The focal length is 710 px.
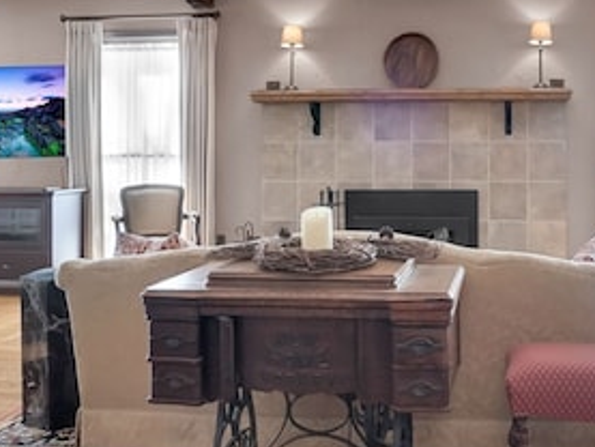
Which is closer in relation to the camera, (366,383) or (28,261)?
(366,383)

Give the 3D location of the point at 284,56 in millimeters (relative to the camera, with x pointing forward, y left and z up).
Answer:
(5914, 93, 1383)

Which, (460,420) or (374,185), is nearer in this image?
(460,420)

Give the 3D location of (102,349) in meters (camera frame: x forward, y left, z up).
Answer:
(2.88, 0.68, -0.44)

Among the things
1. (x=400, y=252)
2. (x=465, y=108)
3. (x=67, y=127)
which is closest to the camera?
(x=400, y=252)

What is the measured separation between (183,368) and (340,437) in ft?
2.72

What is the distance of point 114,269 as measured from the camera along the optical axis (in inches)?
110

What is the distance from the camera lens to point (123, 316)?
9.28 ft

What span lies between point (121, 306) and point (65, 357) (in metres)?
0.54

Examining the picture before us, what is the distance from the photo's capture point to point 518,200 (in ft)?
17.6

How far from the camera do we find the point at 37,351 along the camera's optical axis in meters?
3.18

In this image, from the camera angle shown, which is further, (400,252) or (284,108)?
(284,108)

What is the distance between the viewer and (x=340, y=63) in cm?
577

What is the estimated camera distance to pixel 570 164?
5.34m

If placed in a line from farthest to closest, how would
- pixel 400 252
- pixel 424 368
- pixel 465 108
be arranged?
1. pixel 465 108
2. pixel 400 252
3. pixel 424 368

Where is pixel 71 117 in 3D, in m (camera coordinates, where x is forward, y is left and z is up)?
(6.35, 1.80, 0.91)

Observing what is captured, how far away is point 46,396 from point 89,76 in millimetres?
3702

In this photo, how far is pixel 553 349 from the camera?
87.9 inches

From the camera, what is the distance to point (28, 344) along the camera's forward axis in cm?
318

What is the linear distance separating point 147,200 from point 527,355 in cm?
408

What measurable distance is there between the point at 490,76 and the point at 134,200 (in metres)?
2.92

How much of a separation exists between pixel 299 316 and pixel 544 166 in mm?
3934

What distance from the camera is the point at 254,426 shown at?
2521mm
